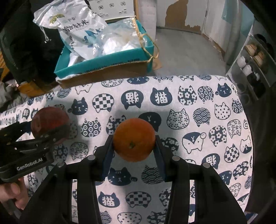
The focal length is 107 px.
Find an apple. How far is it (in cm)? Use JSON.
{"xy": [49, 123], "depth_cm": 11.8}
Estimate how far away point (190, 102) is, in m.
0.174
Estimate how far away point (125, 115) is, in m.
0.179
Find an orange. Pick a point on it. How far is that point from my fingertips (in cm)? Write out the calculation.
Where the fingertips would meet: at (134, 140), depth ≈ 12.9 cm
Orange: at (134, 139), depth ≈ 9.2 cm
Forward = object depth - fingertip depth = 9.2 - 12.9 = -3.7 cm
Right of the fingertips ≈ 0.0 cm
Down from the fingertips ≈ -1.2 cm
Total distance = √(forward² + right² + down²) = √((-3.7)² + 0.0² + (-1.2)²) = 3.9 cm
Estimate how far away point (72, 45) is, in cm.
29.4
